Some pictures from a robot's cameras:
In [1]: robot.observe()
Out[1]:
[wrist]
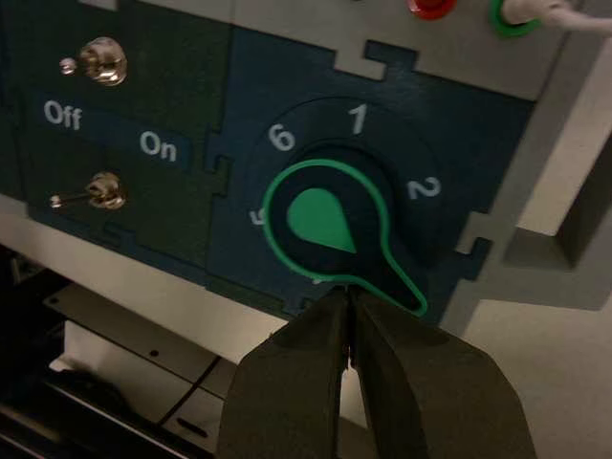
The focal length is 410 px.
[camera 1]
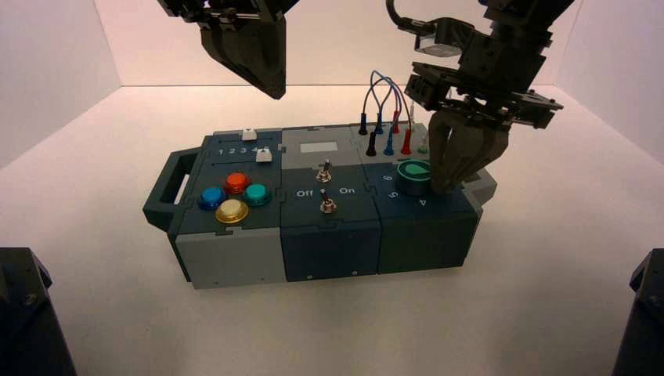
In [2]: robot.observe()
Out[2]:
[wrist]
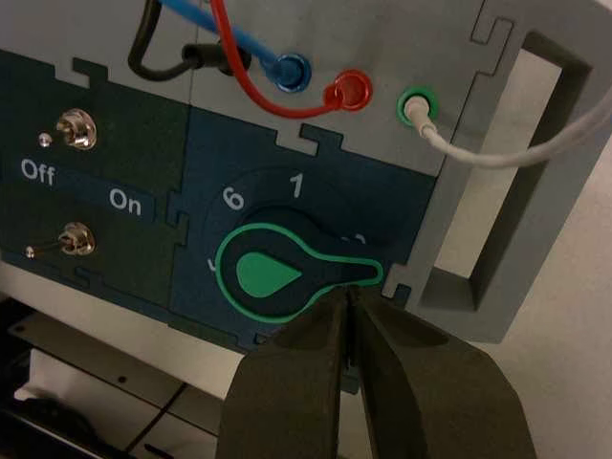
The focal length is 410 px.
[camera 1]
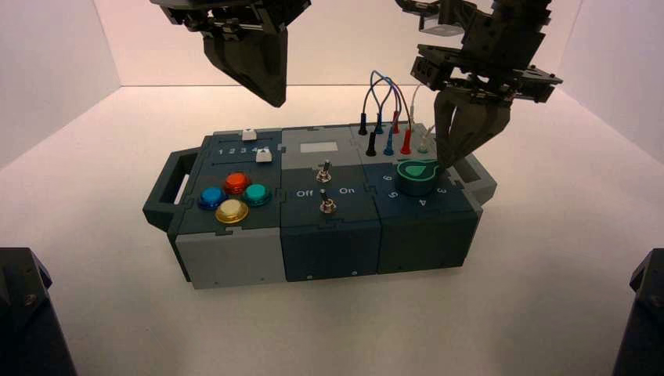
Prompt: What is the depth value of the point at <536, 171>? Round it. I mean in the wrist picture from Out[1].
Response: Approximately 12 centimetres

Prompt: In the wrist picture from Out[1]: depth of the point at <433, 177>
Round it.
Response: Approximately 13 centimetres

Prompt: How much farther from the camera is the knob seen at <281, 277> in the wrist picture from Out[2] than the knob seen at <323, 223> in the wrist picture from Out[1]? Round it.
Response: 2 centimetres

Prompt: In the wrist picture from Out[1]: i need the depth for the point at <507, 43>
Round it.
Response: Approximately 11 centimetres

